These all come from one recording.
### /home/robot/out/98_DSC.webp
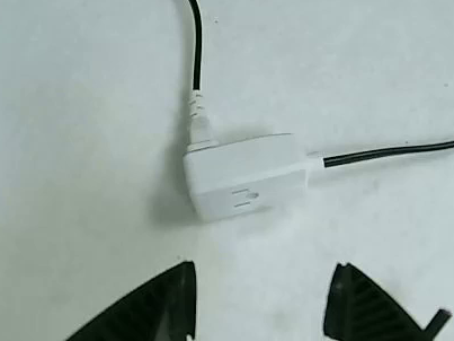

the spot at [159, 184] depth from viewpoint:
9.7 in.
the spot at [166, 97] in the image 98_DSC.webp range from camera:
10.3 in.
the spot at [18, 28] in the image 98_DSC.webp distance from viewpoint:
11.2 in.
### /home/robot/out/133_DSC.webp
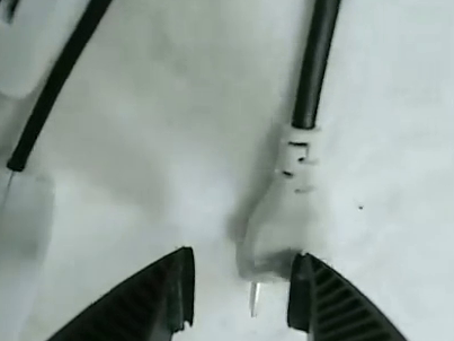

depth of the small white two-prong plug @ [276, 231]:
5.1 in.
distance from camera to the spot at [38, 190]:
4.8 in.
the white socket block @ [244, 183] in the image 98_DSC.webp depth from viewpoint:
8.5 in.
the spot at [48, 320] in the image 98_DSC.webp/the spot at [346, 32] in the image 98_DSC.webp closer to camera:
The spot at [48, 320] in the image 98_DSC.webp.
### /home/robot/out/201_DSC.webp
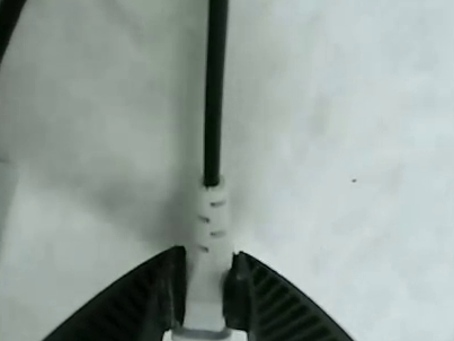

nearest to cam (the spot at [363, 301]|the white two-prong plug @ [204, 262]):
The white two-prong plug @ [204, 262].
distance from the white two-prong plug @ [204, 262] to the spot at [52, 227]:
1.7 in.
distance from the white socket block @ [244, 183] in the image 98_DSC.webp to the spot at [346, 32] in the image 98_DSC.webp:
4.2 in.
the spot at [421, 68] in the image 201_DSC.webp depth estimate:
4.1 in.
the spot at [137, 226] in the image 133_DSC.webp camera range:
5.1 in.
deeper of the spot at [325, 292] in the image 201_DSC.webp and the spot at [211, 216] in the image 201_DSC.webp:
The spot at [325, 292] in the image 201_DSC.webp.
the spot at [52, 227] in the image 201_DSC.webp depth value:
5.1 in.
